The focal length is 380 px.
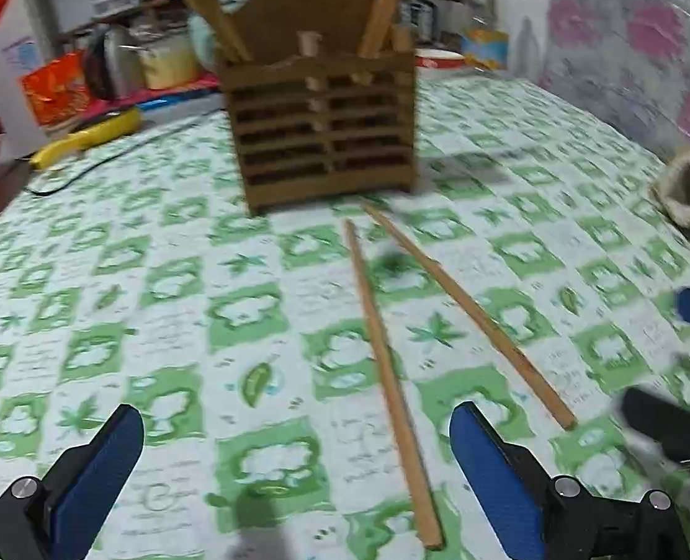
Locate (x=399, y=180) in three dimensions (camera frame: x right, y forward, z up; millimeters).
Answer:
(46, 306, 81)

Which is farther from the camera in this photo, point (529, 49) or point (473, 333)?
point (529, 49)

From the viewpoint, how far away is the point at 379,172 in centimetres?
29.6

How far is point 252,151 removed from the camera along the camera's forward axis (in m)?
0.259

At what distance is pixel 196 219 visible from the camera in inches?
11.45

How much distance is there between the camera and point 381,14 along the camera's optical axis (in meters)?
0.258

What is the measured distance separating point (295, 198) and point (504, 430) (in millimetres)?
221

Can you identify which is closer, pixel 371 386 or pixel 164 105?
pixel 371 386

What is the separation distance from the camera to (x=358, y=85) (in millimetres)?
250

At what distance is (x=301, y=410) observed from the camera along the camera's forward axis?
16.0 centimetres

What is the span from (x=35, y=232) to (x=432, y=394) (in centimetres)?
40.7

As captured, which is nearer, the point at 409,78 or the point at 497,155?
the point at 409,78

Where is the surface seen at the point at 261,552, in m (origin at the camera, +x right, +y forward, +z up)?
(-0.027, 0.110, -0.098)

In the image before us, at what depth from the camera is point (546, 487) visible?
0.227ft

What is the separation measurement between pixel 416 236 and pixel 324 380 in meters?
0.130

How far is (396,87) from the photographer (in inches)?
10.12

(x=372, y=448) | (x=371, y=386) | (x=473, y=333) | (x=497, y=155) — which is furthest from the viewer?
(x=497, y=155)

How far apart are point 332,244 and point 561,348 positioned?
0.518 feet

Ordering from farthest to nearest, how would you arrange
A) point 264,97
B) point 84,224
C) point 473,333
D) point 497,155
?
1. point 497,155
2. point 84,224
3. point 264,97
4. point 473,333

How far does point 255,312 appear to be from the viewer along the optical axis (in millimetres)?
208

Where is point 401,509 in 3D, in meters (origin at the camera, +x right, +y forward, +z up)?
(0.023, 0.124, -0.085)

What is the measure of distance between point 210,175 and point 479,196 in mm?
255

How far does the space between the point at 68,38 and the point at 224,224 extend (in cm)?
232.2
